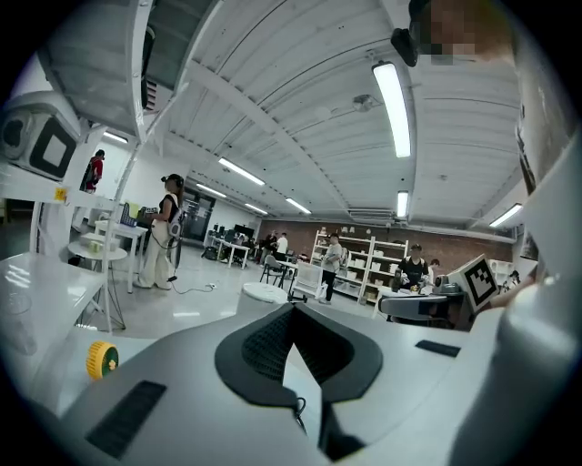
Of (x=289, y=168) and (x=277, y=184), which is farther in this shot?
(x=277, y=184)

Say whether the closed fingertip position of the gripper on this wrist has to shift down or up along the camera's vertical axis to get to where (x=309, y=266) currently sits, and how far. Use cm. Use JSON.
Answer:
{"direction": "down", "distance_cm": 54.0}

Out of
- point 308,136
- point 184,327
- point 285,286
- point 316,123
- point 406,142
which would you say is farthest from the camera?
point 285,286

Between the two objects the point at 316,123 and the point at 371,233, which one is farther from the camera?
the point at 371,233

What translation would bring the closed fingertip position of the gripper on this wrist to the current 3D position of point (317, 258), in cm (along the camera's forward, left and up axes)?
(481.3, -92.4, -88.8)

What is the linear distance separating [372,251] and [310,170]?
2998mm

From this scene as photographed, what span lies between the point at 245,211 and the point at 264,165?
2.73 meters

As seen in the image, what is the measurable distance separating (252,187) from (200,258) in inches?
123.15

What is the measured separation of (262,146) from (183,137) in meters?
2.18

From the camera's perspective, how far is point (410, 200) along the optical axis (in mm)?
2772

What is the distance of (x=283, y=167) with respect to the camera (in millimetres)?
3294

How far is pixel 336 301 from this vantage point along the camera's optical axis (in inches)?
138.80

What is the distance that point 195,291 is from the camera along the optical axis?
1.93 meters

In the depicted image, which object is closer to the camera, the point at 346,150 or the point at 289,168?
the point at 346,150

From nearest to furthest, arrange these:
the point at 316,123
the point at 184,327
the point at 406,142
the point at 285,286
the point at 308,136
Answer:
1. the point at 184,327
2. the point at 406,142
3. the point at 316,123
4. the point at 308,136
5. the point at 285,286

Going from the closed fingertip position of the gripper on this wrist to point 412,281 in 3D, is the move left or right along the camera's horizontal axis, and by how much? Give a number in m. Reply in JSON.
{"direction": "right", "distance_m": 1.809}

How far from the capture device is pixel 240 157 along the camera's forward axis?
10.496 ft

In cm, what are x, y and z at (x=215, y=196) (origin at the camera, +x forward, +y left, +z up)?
(495.2, 303.6, 148.0)

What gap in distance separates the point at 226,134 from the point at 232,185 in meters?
2.78

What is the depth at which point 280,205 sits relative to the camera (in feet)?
19.38

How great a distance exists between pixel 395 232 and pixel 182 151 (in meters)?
6.96

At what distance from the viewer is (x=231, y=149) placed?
2.89 m

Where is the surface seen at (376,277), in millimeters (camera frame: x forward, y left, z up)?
(3868, -2660, -1398)

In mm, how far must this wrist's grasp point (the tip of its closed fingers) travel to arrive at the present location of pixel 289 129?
2692

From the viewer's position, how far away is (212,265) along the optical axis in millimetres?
3800

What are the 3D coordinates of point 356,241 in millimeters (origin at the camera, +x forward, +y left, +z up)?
(4567, -2237, -295)

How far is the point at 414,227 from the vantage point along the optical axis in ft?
11.36
